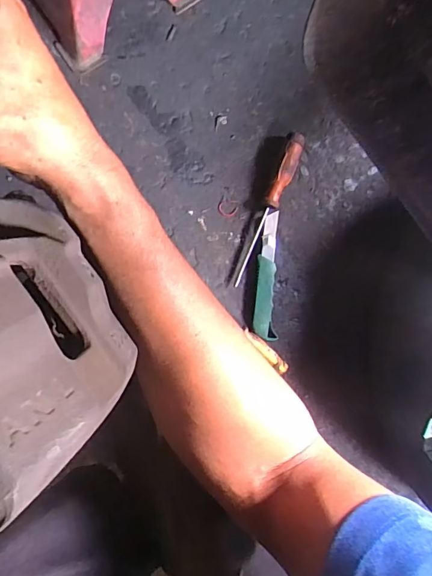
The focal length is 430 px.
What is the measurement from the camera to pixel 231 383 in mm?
275

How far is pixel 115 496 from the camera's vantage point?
0.45m

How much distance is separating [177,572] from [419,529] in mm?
269

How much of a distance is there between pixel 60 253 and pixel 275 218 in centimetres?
43.8

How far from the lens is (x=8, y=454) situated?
5.42 inches

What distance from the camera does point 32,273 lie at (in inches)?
7.96

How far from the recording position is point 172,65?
59.0 cm

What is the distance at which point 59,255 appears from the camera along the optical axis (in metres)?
0.21

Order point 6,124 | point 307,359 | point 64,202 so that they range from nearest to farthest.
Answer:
point 6,124, point 64,202, point 307,359

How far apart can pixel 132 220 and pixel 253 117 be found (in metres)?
0.44

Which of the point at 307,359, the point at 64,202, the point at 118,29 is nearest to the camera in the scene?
the point at 64,202

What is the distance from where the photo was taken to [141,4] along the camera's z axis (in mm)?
580

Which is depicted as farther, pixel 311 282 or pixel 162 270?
pixel 311 282

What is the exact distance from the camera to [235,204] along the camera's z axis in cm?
61.4

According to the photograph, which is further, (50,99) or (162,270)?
(162,270)

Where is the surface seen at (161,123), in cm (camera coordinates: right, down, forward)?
(-7.5, -22.7, 59.4)

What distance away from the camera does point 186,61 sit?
0.59 metres

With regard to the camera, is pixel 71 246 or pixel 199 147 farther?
pixel 199 147

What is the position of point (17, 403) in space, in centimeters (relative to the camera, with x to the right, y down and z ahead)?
(-6.8, 4.0, 14.7)

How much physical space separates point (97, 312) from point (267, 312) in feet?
1.37

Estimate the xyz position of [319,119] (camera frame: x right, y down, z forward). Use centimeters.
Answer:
(14.6, -23.9, 61.0)

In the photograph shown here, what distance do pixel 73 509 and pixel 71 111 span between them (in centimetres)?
37.5

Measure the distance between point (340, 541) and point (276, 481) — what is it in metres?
0.06
